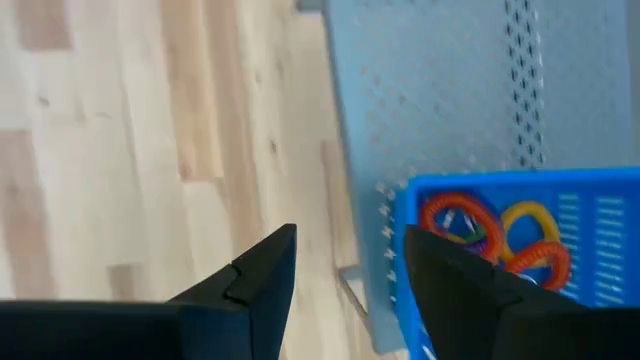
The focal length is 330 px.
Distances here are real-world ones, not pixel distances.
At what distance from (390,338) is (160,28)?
1.198 feet

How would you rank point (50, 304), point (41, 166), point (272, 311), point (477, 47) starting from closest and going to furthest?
1. point (50, 304)
2. point (272, 311)
3. point (477, 47)
4. point (41, 166)

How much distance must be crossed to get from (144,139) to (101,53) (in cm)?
9.6

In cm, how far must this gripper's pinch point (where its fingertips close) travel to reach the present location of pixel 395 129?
13.3

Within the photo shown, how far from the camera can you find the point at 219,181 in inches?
13.98

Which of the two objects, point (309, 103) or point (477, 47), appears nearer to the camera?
point (477, 47)

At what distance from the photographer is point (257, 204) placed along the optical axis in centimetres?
36.3

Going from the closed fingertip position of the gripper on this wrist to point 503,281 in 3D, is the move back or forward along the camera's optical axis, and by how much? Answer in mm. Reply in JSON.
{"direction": "back", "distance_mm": 43}

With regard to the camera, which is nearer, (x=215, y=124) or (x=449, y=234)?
(x=449, y=234)

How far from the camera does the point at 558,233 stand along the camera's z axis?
0.25m

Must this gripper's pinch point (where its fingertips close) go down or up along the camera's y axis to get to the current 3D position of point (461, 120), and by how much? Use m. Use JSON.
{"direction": "up", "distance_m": 0.062}

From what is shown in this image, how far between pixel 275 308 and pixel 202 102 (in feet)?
1.04

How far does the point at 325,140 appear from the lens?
0.37 meters

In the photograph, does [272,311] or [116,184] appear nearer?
[272,311]

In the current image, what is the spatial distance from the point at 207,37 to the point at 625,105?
38.2 cm

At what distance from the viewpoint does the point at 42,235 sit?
330mm

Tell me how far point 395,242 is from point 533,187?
0.385ft

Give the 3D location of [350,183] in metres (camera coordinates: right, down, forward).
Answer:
(0.021, 0.001, 0.226)

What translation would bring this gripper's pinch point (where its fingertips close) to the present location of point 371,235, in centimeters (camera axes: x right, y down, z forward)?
(2.5, 1.9, 11.5)

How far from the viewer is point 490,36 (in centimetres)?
23.1

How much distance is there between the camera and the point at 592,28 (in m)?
0.24

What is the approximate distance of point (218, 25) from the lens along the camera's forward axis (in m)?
0.35

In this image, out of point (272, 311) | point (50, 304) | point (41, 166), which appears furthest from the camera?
point (41, 166)

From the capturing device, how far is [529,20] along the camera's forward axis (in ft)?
0.77

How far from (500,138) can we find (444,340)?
20.0 cm

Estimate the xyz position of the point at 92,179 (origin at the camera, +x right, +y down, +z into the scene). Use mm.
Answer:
(-238, -2, 335)

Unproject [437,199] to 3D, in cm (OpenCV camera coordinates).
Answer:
(7.8, 1.2, 21.7)
